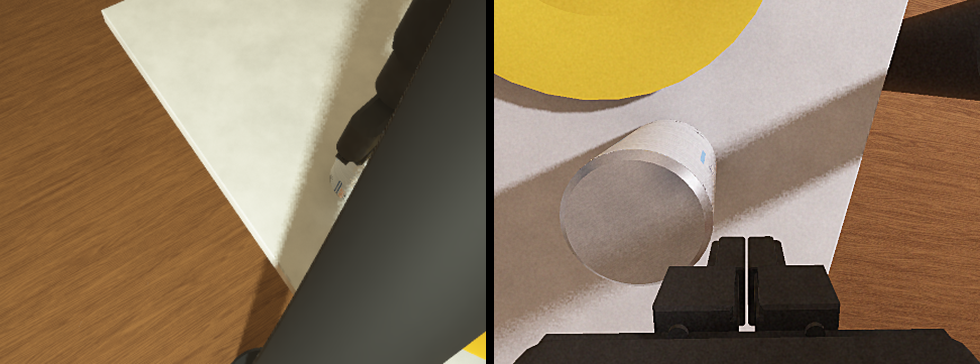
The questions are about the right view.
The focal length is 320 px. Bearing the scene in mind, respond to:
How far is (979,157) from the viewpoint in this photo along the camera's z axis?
1.262 m

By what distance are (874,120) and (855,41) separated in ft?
3.460

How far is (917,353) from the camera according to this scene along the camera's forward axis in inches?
2.79

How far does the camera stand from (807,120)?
25.9 cm

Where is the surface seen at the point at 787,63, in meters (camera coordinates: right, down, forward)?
(0.039, -0.092, 0.243)

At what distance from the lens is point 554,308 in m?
0.304

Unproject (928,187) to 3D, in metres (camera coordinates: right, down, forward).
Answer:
(0.786, 0.022, 1.296)

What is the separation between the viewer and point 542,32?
22.2 centimetres

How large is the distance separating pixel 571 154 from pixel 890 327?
5.446 ft

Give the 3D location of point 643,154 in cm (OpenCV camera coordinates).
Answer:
(-4.3, -1.3, 15.2)

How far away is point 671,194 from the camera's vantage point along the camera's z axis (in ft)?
0.515

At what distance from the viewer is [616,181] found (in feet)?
0.504

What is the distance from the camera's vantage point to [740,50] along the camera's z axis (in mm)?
239

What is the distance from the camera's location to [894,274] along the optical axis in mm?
1422
